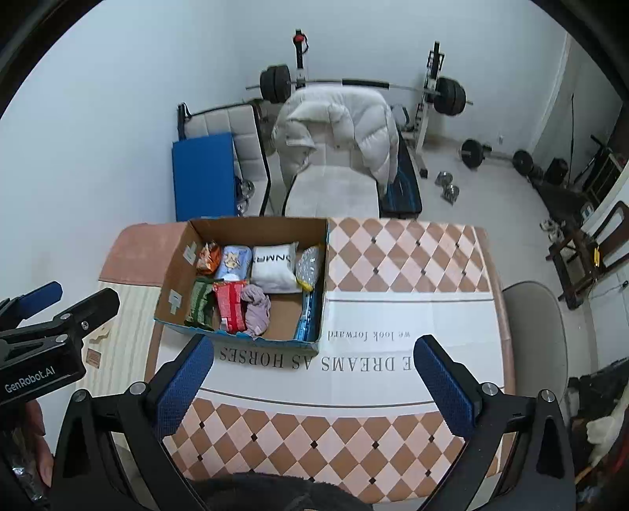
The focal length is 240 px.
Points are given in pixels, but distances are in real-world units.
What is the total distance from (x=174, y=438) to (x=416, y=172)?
2.128 m

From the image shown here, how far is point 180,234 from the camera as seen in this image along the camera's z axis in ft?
2.112

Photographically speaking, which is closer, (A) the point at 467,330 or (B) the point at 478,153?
(A) the point at 467,330

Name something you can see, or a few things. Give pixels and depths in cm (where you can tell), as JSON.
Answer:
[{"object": "open cardboard box", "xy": [173, 275], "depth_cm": 47.4}, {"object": "beige chair", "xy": [535, 326]}, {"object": "white pillow pack", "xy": [273, 265], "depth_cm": 49.4}, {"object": "mauve cloth", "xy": [258, 309], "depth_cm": 46.4}]

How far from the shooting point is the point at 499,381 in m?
0.389

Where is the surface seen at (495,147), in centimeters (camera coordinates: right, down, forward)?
(193.1, -126.9, 180.6)

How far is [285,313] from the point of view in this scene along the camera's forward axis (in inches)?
19.81

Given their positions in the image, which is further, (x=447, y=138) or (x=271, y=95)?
(x=447, y=138)

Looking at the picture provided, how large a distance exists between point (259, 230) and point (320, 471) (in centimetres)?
52.7

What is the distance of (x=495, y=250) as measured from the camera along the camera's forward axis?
4.416 ft

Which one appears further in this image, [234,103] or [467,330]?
[234,103]

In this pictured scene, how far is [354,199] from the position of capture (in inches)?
41.54

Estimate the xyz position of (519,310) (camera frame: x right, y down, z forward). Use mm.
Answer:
(512, 108, 434)

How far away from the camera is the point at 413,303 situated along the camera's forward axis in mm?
503

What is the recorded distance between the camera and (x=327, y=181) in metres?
1.123

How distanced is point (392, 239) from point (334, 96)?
0.755 m

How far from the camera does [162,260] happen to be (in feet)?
1.977

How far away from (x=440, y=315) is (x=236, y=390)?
0.468 meters
